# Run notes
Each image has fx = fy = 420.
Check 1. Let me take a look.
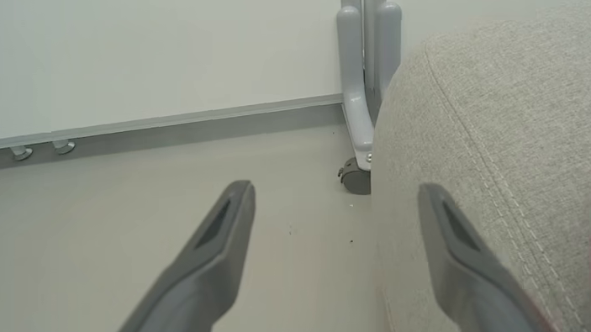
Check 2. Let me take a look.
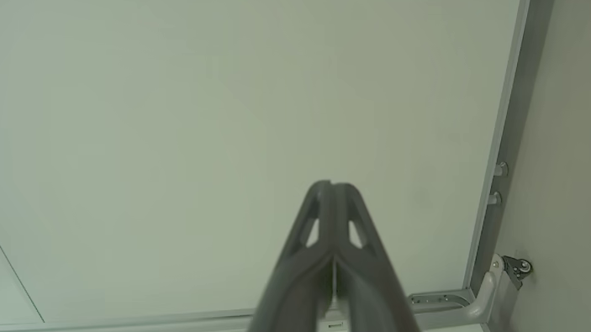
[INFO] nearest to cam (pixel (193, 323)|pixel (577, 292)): Pixel (577, 292).
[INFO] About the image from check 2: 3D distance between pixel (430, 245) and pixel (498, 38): 20.6 inches.
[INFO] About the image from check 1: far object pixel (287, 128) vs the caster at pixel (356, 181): Pixel (287, 128).
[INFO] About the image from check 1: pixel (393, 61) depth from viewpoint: 27.6 inches.
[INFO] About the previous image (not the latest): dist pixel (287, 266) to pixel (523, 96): 16.3 inches.
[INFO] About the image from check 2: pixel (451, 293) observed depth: 43.5 inches.
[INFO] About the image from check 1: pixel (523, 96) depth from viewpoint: 9.0 inches.
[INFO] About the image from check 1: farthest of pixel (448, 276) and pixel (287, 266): Pixel (287, 266).
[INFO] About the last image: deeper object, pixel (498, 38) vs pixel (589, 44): Pixel (498, 38).
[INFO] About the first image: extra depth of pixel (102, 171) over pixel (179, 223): 5.0 inches.
